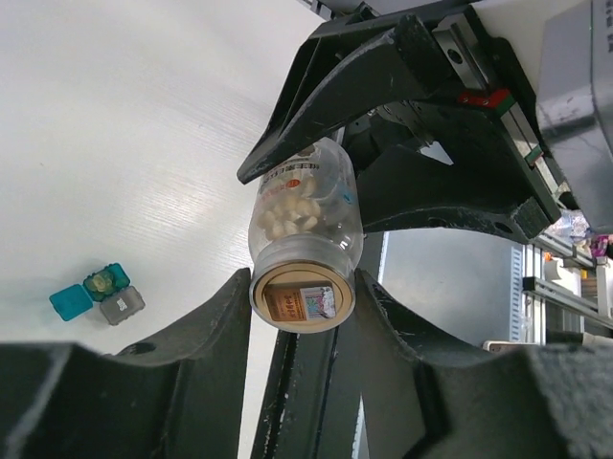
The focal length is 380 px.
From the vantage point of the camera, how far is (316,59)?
16.8 centimetres

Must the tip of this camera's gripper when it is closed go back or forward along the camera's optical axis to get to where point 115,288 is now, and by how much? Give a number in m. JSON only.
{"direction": "forward", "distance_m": 0.248}

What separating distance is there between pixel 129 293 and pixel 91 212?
0.10 meters

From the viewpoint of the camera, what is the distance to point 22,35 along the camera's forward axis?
0.41 m

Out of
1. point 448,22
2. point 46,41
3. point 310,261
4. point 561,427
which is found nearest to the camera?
point 561,427

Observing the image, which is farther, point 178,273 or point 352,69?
point 178,273

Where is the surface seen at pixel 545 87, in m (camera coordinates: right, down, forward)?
(0.048, -0.030, 0.075)

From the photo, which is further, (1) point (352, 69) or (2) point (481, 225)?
(2) point (481, 225)

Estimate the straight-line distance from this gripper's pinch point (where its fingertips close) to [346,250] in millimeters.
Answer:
21

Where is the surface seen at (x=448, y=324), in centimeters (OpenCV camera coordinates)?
(24.3, 16.2, 65.3)

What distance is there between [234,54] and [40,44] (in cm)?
23.4

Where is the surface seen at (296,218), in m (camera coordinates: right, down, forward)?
(-0.006, -0.006, 0.157)

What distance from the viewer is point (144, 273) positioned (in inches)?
16.80

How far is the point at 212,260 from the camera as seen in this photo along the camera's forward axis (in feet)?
1.54

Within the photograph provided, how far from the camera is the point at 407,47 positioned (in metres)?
0.10

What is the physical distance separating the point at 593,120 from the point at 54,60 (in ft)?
1.71

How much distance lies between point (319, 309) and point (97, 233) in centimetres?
35.7

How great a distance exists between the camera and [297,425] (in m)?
0.48

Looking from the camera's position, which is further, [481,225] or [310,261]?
[481,225]

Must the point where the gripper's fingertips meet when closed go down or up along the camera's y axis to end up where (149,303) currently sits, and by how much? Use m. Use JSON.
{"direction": "down", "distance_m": 0.063}

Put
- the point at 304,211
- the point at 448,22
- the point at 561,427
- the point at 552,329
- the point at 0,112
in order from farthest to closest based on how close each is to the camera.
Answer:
the point at 552,329, the point at 0,112, the point at 304,211, the point at 448,22, the point at 561,427

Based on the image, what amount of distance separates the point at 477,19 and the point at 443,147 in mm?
64

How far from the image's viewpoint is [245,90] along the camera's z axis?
0.54 m

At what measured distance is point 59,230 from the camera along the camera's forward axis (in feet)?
1.29

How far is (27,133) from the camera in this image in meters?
0.39

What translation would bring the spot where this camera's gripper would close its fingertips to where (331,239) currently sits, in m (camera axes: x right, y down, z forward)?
(0.011, -0.015, 0.004)
